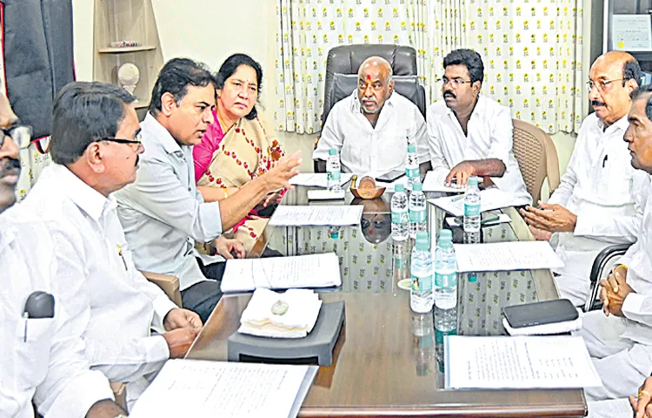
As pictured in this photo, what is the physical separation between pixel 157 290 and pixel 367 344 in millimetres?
801

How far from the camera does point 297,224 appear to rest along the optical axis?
2459 millimetres

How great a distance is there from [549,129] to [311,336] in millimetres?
3543

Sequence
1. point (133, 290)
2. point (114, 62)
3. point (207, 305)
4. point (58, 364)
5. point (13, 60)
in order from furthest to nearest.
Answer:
point (114, 62) > point (13, 60) > point (207, 305) > point (133, 290) > point (58, 364)

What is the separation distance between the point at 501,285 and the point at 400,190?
1.99ft

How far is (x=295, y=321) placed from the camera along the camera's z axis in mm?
1515

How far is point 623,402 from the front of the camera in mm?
1820

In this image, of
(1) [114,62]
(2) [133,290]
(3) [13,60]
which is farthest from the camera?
(1) [114,62]

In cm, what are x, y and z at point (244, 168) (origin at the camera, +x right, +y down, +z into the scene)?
(-36, -18, 328)

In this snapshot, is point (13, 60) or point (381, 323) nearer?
point (381, 323)

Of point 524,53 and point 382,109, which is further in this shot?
point 524,53

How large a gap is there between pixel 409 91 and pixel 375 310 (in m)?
2.40

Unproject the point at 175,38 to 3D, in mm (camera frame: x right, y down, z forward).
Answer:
(-969, -1091, 4750)

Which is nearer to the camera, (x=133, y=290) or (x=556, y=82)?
(x=133, y=290)

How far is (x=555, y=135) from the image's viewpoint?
4707 millimetres

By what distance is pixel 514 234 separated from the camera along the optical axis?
2322mm

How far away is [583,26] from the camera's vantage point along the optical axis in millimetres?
4551

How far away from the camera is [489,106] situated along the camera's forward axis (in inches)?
143

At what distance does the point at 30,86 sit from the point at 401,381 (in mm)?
2079

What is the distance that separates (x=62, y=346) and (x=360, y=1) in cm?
348

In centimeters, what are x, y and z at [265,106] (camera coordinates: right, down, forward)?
(-39, -66, 479)

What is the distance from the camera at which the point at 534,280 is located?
1901mm

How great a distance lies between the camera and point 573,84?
15.0 ft
